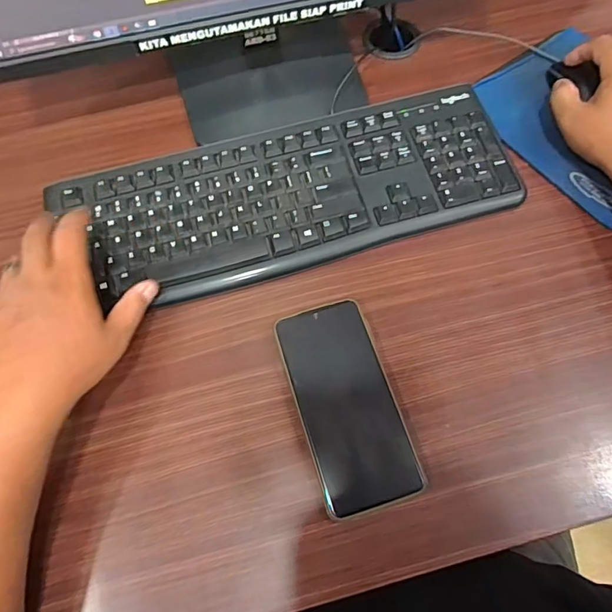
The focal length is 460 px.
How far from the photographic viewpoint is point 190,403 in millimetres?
382

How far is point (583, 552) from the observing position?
3.305 feet

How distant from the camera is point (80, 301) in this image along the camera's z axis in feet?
1.11

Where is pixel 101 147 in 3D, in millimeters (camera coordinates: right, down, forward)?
(-216, -167, 489)

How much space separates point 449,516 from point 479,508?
2.4cm

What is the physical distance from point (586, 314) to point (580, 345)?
0.03 meters

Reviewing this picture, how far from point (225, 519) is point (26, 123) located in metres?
0.46

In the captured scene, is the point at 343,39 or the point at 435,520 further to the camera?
the point at 343,39

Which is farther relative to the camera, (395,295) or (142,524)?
(395,295)

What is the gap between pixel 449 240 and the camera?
425mm

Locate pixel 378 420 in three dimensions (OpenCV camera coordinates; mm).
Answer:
(57, 89, 361)

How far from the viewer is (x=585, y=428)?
1.210ft

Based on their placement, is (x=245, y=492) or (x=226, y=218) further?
(x=226, y=218)

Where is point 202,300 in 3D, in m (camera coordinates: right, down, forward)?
(-0.092, -0.005, 0.410)

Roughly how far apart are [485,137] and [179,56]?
0.34 metres

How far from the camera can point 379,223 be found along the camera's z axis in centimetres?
42.4

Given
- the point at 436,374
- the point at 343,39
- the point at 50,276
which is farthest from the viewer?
the point at 343,39

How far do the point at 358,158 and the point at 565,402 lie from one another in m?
0.28

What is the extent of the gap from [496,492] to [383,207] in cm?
25.6

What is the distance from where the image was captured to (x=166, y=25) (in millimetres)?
416

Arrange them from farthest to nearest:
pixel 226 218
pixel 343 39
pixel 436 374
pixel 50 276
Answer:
pixel 343 39 > pixel 226 218 > pixel 436 374 > pixel 50 276

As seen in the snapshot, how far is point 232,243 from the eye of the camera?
1.367 ft

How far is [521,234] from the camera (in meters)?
0.43
